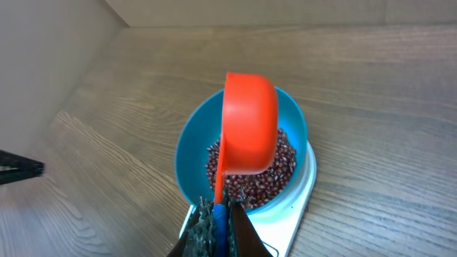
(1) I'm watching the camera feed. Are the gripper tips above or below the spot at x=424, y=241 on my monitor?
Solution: Above.
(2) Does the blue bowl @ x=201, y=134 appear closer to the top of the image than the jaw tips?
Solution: Yes.
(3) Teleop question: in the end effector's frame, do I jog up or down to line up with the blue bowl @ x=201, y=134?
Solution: Down.
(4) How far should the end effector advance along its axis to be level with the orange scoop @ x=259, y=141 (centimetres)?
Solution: 2.6cm.
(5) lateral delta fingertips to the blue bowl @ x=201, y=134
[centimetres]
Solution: Left by 3.9cm.
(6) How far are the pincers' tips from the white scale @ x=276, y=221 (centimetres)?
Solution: 21.5cm.
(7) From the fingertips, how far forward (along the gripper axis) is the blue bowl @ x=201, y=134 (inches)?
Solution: 9.1in.
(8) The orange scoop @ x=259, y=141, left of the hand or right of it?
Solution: Right.
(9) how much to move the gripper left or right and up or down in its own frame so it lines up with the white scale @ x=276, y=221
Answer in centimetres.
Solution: Right by 6.1cm; down by 15.2cm.
